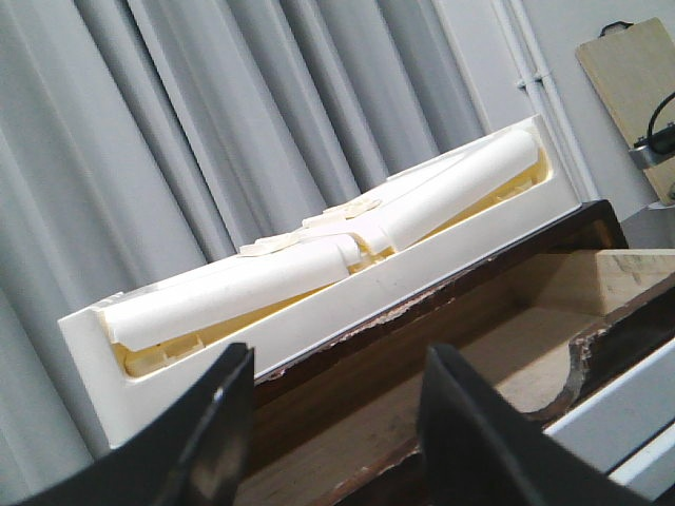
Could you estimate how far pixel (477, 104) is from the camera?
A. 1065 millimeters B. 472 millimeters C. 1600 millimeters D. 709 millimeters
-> A
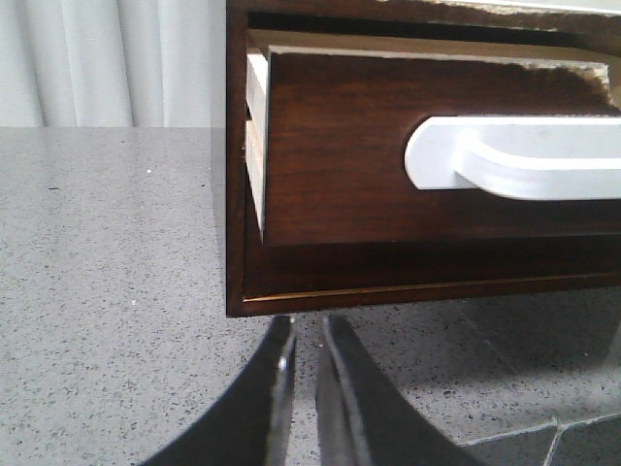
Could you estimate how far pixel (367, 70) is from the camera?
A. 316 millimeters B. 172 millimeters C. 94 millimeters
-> B
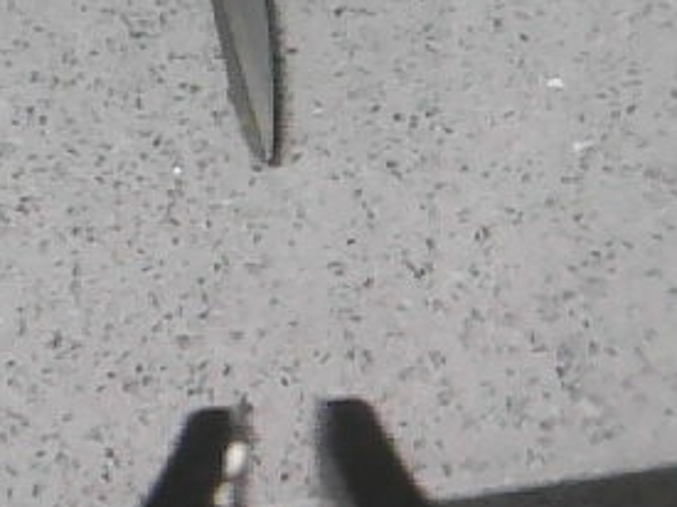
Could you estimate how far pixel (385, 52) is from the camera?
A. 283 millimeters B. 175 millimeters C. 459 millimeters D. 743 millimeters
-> A
